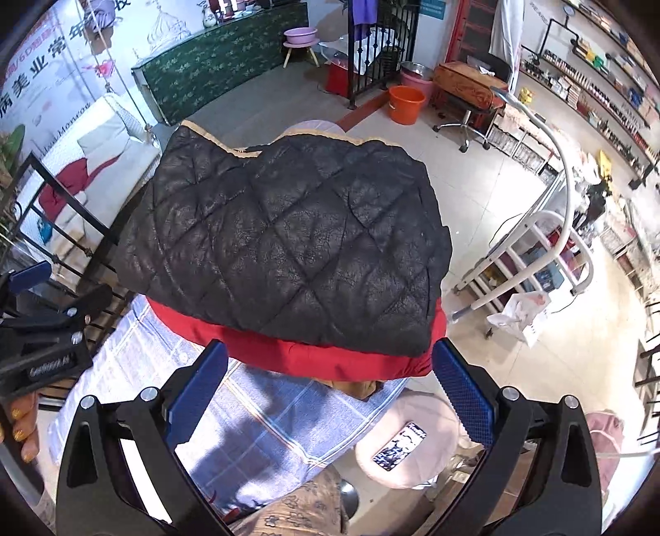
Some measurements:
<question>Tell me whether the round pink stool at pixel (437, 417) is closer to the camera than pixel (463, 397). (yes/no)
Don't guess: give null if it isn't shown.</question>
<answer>no</answer>
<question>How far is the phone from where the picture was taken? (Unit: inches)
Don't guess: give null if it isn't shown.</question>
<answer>20.7 inches</answer>
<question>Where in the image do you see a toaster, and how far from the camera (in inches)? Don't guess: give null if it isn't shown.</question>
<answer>null</answer>
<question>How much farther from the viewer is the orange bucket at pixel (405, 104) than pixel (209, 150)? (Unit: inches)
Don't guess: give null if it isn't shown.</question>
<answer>45.3 inches</answer>
